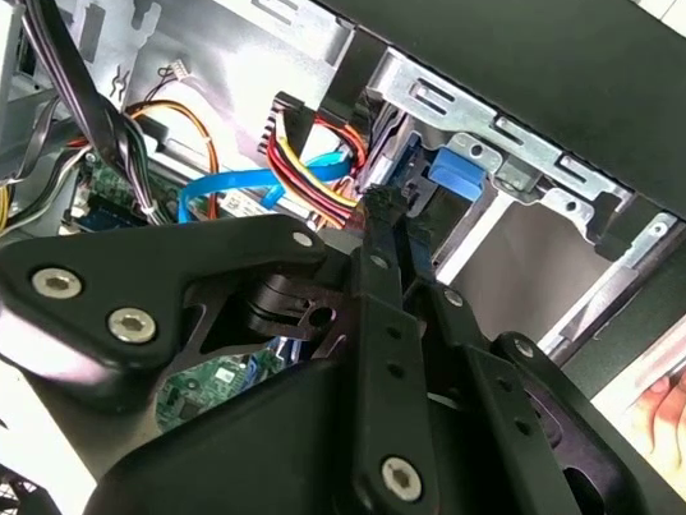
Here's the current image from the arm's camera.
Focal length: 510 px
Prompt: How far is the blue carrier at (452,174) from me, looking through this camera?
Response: 6.1 inches

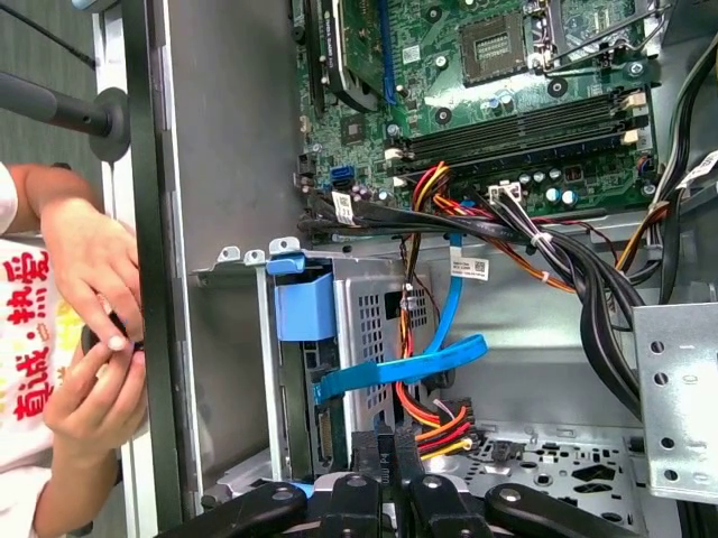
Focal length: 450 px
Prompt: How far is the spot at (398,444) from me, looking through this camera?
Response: 5.6 inches

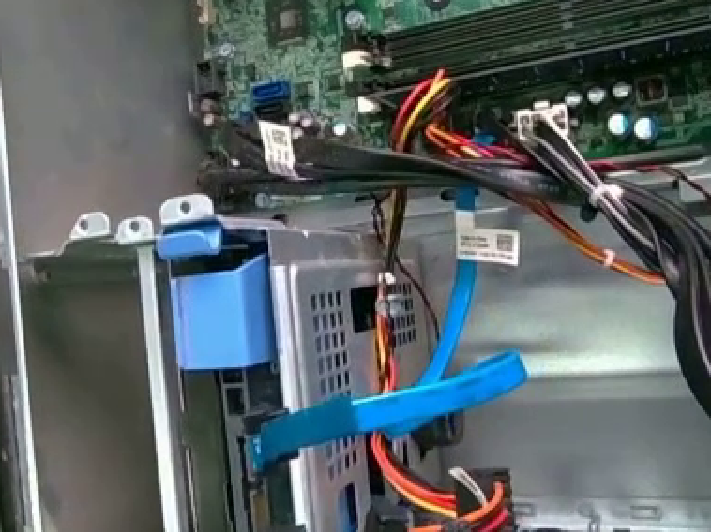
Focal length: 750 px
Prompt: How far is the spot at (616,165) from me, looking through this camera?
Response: 11.6 inches

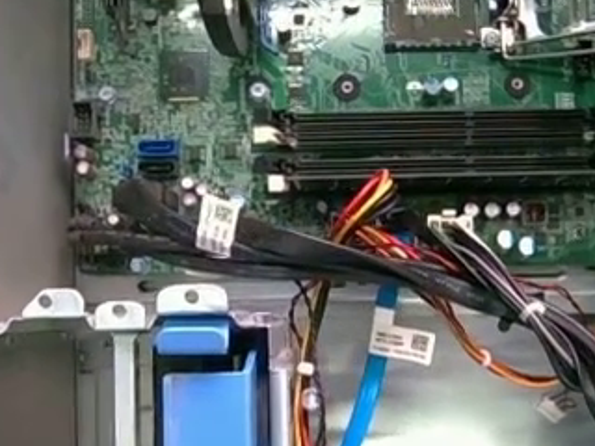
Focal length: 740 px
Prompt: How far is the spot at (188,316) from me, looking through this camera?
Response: 7.2 inches

